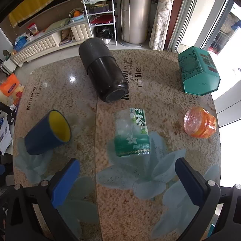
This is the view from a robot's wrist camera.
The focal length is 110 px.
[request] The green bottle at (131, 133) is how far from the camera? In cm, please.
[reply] 17.4 centimeters.
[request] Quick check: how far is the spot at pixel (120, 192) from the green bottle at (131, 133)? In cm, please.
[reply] Around 13.5 centimeters.
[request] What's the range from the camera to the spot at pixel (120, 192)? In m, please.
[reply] Roughly 0.204 meters.
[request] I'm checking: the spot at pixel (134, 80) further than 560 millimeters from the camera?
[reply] nope
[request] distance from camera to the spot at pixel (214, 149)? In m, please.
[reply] The camera is 0.210 meters from the spot at pixel (214, 149).
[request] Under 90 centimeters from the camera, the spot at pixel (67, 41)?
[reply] nope
